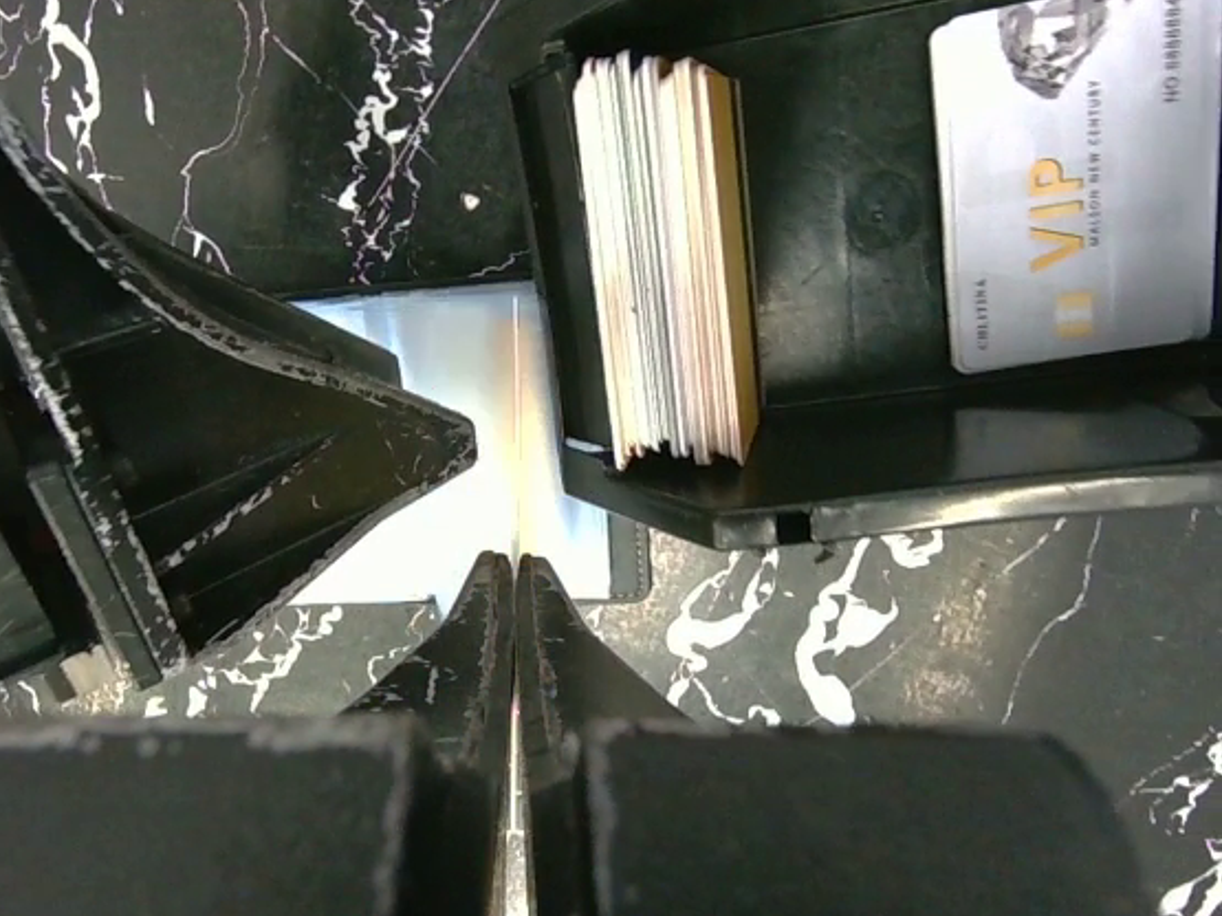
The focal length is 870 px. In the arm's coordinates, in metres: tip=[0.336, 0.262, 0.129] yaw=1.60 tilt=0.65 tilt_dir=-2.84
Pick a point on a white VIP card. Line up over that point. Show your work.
White VIP card: at (1075, 97)
Going straight down, the gripper lands at: (580, 474)
Error right in the picture ≈ 0.114 m
Error up in the picture ≈ 0.091 m
Picture right, in the arm's axes = (cos(yaw), sin(yaw)) = (cos(1.60), sin(1.60)) = (-0.029, 1.000)
Picture up, in the arm's axes = (-sin(yaw), cos(yaw)) = (-1.000, -0.029)
Move = error right × picture right + error up × picture up = 0.114 × (-0.029, 1.000) + 0.091 × (-1.000, -0.029) = (-0.094, 0.111) m
Goal = tip + move = (0.336, 0.262) + (-0.094, 0.111) = (0.242, 0.373) m
Length of the move = √((-0.094)² + 0.111²) = 0.145 m
Lined up before moving (within 0.02 m)? 0.145 ≥ 0.02, so no
